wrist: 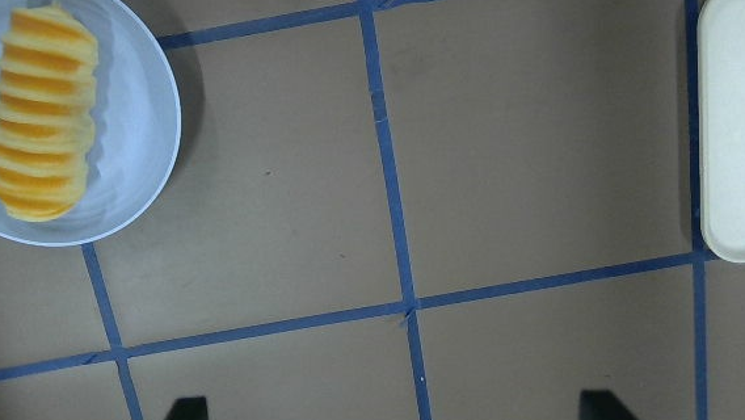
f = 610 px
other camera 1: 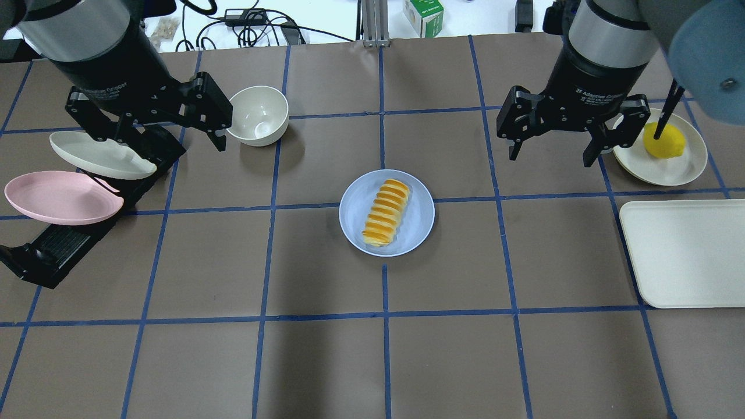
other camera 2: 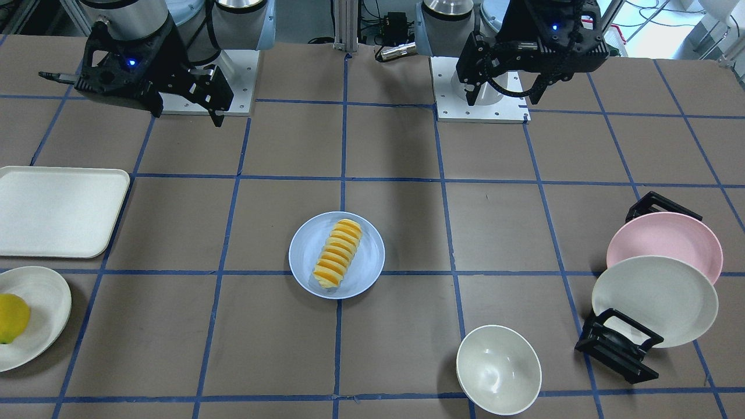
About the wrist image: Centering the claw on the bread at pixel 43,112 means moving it 219 mm left and 80 mm up.
